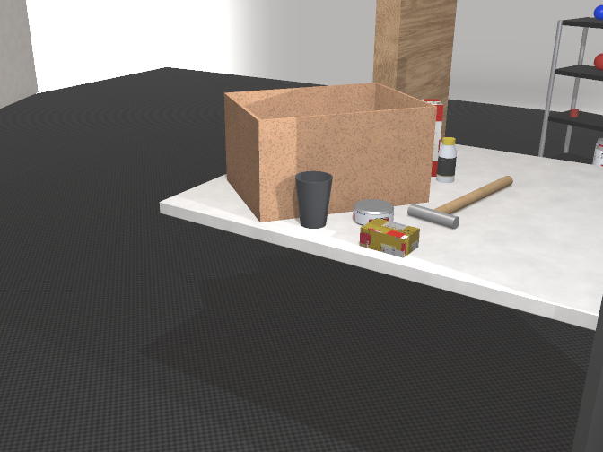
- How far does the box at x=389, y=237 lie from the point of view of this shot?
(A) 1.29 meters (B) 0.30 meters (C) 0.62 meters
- A
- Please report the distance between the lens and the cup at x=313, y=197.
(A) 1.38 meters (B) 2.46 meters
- A
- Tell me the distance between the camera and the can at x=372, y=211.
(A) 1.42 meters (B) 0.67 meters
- A
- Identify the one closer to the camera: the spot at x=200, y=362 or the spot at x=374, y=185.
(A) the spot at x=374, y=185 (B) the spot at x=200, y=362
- A
